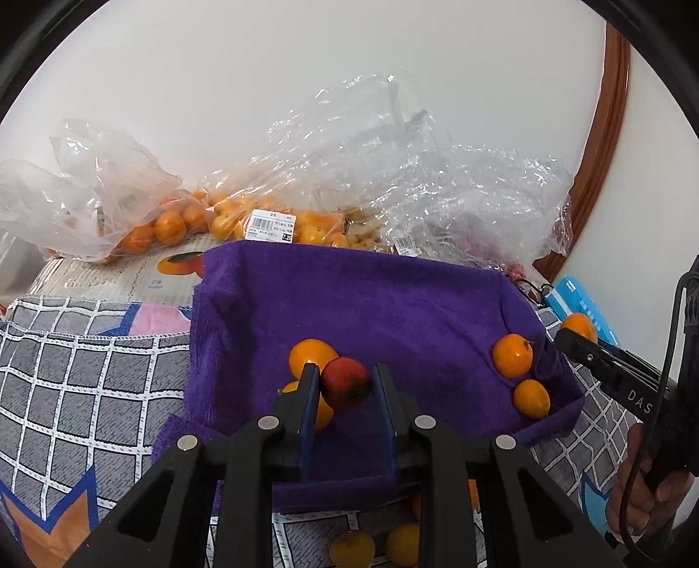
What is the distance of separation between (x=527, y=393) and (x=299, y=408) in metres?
0.21

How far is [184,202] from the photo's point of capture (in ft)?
0.89

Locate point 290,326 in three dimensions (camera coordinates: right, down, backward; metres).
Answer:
(-0.044, 0.018, -0.211)

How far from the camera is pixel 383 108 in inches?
9.00

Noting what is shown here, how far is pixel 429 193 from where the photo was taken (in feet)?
0.94

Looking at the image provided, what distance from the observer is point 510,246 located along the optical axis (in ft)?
1.00

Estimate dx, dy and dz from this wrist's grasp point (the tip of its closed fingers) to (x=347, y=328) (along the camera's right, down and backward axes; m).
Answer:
(0.002, -0.014, -0.096)

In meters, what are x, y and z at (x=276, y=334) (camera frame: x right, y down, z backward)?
(-0.053, 0.023, -0.201)

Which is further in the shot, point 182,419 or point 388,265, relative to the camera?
point 388,265

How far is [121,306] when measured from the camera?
0.18 meters

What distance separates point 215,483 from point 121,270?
0.846ft

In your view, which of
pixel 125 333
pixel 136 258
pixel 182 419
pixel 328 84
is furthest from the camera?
pixel 328 84

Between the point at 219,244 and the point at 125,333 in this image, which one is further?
the point at 219,244

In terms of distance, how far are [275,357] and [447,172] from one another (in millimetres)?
270

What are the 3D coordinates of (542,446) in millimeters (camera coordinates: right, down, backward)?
(182, 131, -172)

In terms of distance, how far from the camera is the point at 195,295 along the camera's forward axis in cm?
15.1

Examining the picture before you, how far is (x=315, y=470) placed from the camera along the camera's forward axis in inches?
5.29

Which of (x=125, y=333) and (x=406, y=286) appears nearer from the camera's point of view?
(x=125, y=333)

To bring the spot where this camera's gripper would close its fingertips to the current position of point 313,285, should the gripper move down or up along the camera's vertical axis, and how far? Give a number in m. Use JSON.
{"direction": "up", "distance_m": 0.052}

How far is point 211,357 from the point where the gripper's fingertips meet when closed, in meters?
0.08

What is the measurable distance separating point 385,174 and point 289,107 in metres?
0.15

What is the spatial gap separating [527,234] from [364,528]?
1.171ft

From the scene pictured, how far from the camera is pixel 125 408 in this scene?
4.81 inches

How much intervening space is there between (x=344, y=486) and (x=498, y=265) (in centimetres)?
34.6

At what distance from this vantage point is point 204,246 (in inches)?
10.75

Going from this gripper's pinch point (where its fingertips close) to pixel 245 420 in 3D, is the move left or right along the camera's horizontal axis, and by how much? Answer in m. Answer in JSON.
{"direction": "left", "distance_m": 0.056}

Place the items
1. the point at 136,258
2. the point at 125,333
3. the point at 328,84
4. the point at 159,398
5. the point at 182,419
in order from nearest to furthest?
the point at 182,419, the point at 159,398, the point at 125,333, the point at 136,258, the point at 328,84
